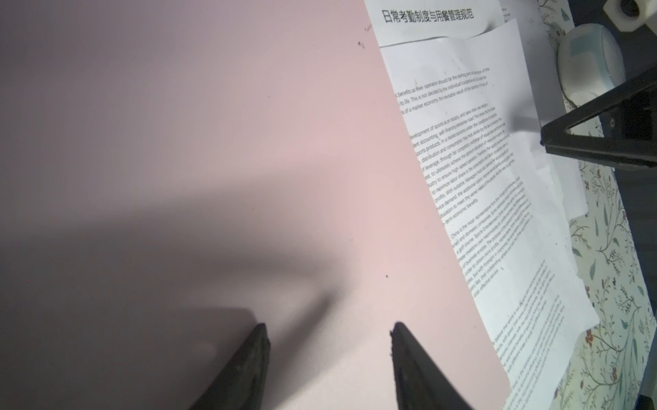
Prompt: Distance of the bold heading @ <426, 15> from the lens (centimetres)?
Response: ~17.7 cm.

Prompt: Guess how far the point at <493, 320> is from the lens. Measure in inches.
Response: ~6.8 in.

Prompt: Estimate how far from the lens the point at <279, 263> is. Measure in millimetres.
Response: ~101 mm.

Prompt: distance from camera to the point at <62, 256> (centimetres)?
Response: ~7.0 cm.

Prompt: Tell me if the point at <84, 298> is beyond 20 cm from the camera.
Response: Nope.

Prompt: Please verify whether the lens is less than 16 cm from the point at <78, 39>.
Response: Yep.

